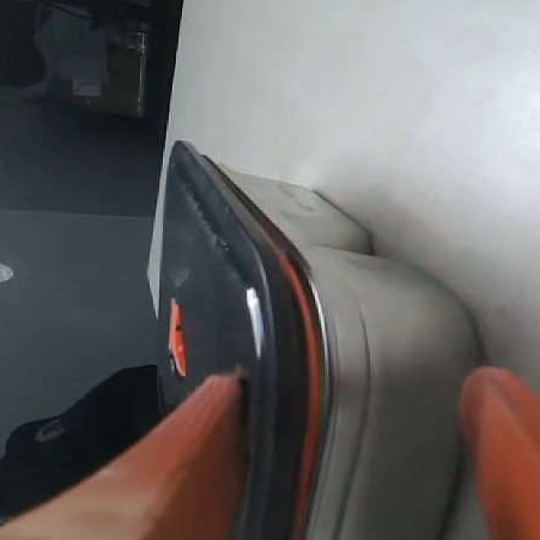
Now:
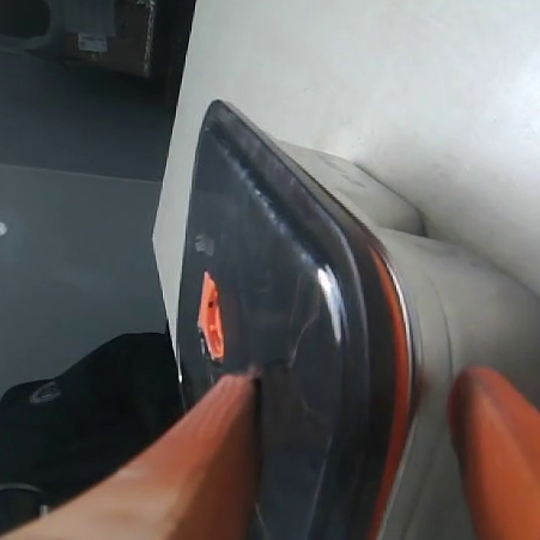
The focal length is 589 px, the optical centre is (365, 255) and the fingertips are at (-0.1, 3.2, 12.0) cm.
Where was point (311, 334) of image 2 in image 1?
[242, 348]
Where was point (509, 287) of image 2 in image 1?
[433, 293]
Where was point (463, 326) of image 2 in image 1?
[382, 330]
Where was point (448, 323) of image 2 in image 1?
[366, 329]
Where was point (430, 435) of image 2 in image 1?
[352, 429]
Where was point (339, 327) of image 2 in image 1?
[261, 337]
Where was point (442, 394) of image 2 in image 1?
[360, 391]
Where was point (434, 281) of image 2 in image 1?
[354, 292]
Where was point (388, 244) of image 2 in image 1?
[314, 262]
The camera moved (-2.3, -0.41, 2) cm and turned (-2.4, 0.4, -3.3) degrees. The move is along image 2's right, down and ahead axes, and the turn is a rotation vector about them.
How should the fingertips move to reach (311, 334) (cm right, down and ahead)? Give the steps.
In image 1: (242, 348)
Lens distortion: small
Without the rotation = (242, 348) rotated by (2.4, -0.4, 3.3) degrees = (234, 316)
Parallax in x = 234 - 311 = -77 px
Pixels from centre = 234 - 365 = -131 px
Depth = (focal length * move right - pixels from centre * move ahead) / parallax = (589 * (-2.3) - (-131) * 2) / (-77) = (-1354.7 - (-262)) / (-77) = -1092.7 / (-77) = 14.2 cm
Right of the camera = (x - centre x) * depth / focal length = (311 - 365) * 14.2 / 589 = -1.3 cm
Down from the camera = (y - centre y) * depth / focal length = (334 - 255) * 14.2 / 589 = 1.9 cm
Offset = (right, down, depth) - fingertips = (-1.3, 1.9, 14.2) - (-0.1, 3.2, 12.0) = (-1.2, -1.3, 2.2) cm
If I closed now, would that point be between the fingertips? no
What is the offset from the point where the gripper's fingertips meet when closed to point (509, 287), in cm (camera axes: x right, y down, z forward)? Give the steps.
In image 1: (433, 293)
Lens distortion: small
Without the rotation = (433, 293) rotated by (2.4, -0.4, 3.3) degrees = (427, 272)
Parallax in x = 427 - 509 = -82 px
Pixels from centre = 427 - 365 = 62 px
Depth = (focal length * move right - pixels from centre * move ahead) / parallax = (589 * (-2.3) - 62 * 2) / (-82) = (-1354.7 - 124) / (-82) = -1478.7 / (-82) = 18.0 cm
Right of the camera = (x - centre x) * depth / focal length = (509 - 365) * 18.0 / 589 = 4.4 cm
Down from the camera = (y - centre y) * depth / focal length = (287 - 255) * 18.0 / 589 = 1.0 cm
Offset = (right, down, depth) - fingertips = (4.4, 1.0, 18.0) - (-0.1, 3.2, 12.0) = (4.5, -2.2, 6.0) cm
If I closed now, would that point be between the fingertips? no
